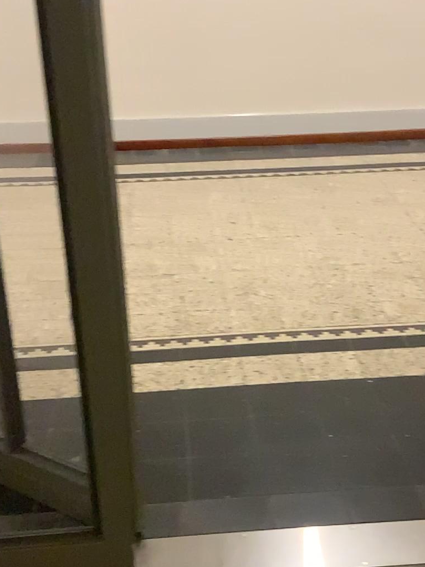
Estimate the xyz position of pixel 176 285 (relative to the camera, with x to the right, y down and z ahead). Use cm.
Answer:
(-15, 1, 364)

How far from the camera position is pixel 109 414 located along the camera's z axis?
6.34 ft

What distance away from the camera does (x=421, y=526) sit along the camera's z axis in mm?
2169

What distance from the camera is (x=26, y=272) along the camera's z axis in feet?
8.72

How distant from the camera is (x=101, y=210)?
1.78 meters

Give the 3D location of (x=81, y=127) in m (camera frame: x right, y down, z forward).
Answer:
(-0.24, -0.29, 1.64)

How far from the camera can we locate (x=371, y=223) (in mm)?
4321

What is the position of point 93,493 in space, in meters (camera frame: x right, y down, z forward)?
(-0.27, 0.47, 2.00)

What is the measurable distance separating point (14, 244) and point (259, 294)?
123cm

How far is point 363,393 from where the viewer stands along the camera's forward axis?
2.80m

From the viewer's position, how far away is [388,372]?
292 centimetres

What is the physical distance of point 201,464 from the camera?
2.45 m

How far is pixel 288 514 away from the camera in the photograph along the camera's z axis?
88.2 inches
